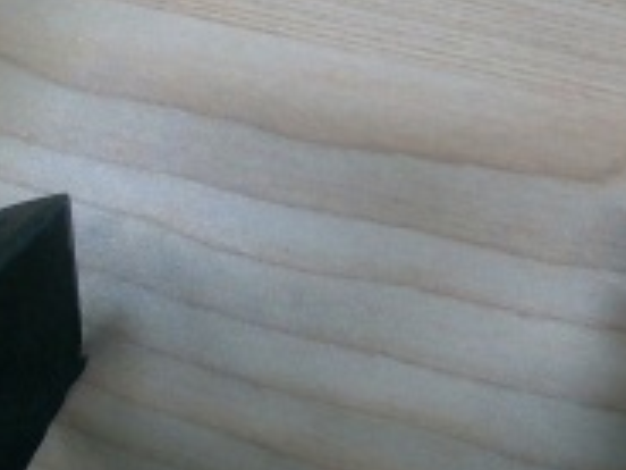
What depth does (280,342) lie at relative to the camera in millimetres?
101

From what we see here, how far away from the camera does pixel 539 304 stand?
0.342 ft

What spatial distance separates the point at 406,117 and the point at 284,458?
55 millimetres

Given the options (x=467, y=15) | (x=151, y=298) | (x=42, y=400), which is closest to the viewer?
(x=42, y=400)

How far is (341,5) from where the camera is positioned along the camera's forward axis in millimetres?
127

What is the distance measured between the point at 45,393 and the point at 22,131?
5.1 centimetres

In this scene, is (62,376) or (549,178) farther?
(549,178)

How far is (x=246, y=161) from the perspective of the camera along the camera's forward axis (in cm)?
11.4

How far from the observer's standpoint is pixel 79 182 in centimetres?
11.2

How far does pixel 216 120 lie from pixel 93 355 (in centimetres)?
4.1

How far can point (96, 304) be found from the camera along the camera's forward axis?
10.4cm

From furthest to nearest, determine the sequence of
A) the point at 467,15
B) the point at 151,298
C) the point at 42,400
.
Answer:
the point at 467,15 > the point at 151,298 > the point at 42,400

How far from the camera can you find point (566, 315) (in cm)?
10.4

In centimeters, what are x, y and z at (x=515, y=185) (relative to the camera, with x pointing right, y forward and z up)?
(3.1, 11.2, 0.8)

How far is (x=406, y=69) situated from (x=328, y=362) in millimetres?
51

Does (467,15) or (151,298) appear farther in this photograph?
(467,15)

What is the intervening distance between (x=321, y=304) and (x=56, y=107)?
0.177ft

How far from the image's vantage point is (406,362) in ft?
0.330

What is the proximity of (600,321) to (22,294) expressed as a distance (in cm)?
7.5

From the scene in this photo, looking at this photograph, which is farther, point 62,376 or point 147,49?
point 147,49

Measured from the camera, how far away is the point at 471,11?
0.127 meters

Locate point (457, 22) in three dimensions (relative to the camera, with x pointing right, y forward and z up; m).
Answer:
(0.025, 0.126, 0.036)

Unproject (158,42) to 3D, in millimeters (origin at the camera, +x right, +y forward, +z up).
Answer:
(-26, 123, 33)
